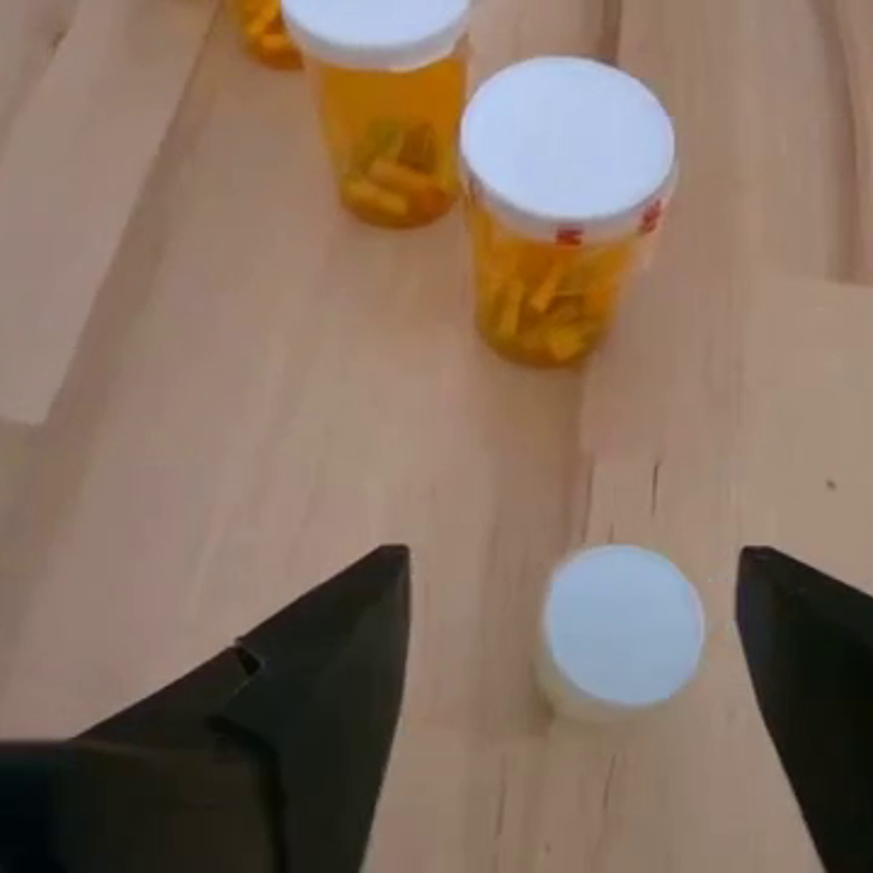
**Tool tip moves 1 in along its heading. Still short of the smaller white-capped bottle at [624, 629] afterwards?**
No.

